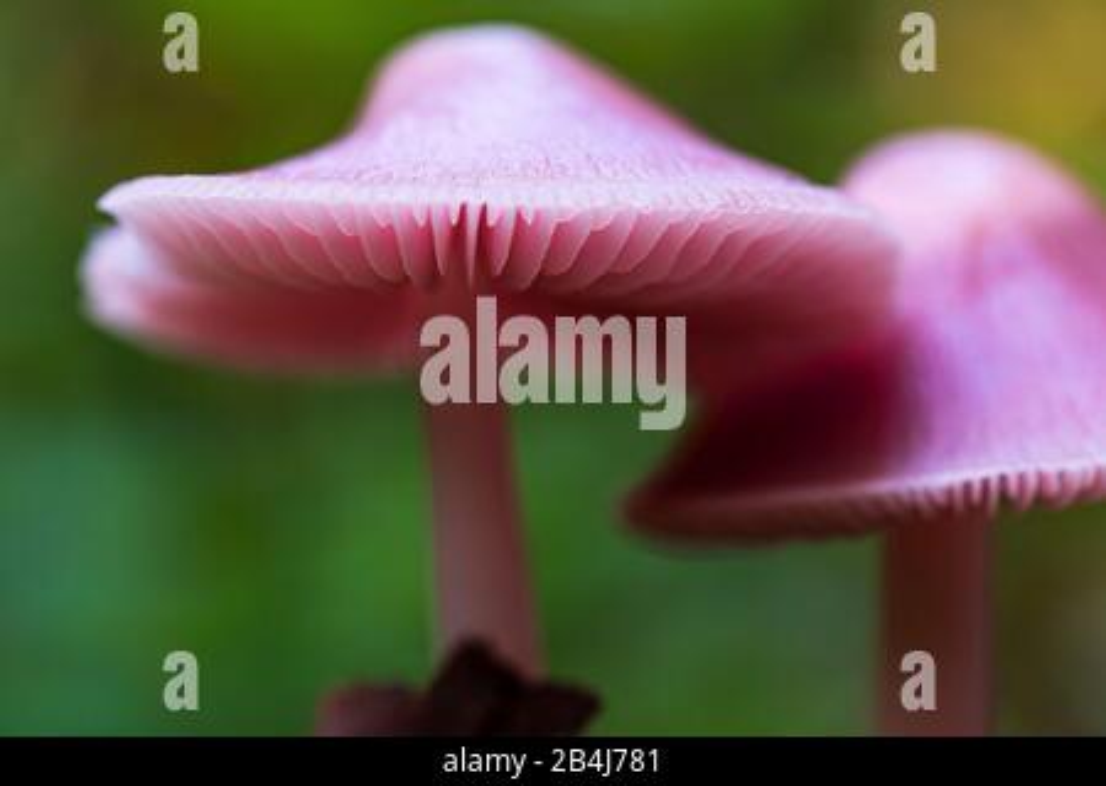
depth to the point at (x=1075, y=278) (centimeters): 12.3
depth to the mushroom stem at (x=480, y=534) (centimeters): 12.6
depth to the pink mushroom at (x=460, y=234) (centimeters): 10.6
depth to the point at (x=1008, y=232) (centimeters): 12.4
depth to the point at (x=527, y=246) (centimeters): 10.5
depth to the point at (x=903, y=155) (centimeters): 13.0
